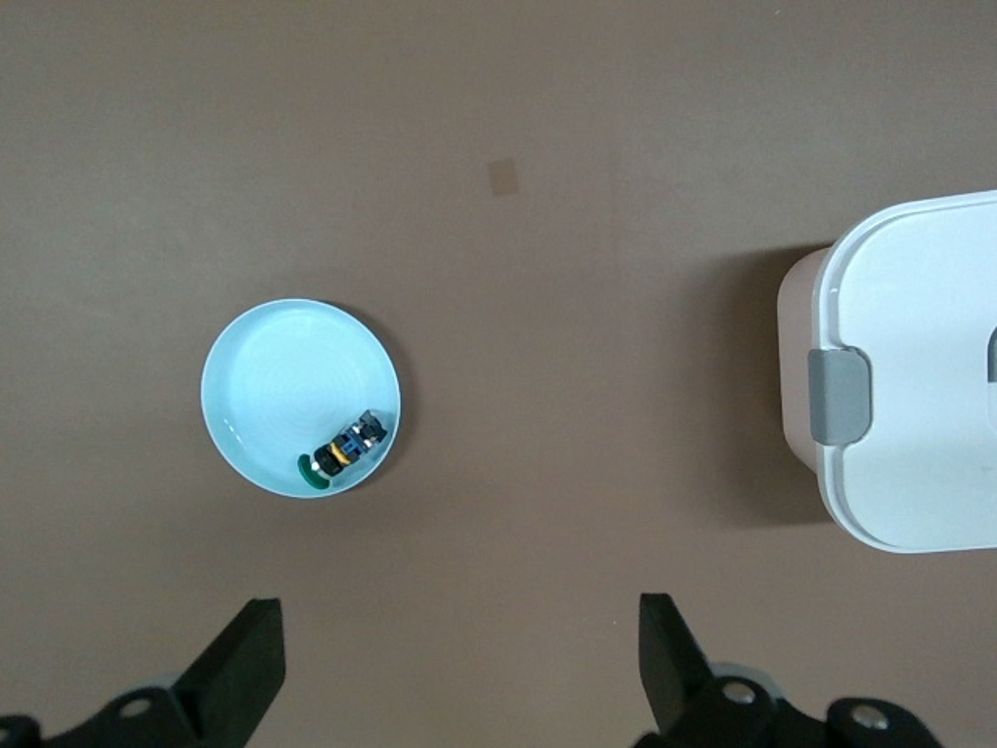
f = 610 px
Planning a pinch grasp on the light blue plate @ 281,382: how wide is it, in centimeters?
18.7 centimeters

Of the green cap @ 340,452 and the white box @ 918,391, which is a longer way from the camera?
The green cap

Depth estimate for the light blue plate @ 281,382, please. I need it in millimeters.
563 millimeters

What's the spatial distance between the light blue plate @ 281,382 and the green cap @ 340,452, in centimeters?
9.5 centimeters

